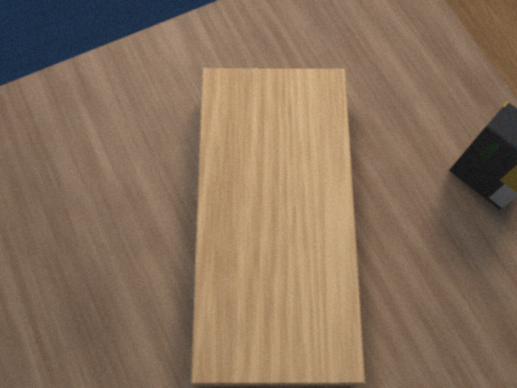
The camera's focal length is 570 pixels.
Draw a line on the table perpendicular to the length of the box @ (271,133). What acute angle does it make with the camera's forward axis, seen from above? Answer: 90°
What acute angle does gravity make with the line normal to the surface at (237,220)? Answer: 0°
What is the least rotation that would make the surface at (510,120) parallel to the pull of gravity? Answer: 90°
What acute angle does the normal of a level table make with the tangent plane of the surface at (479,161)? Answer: 0°
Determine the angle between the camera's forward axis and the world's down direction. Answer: 20°
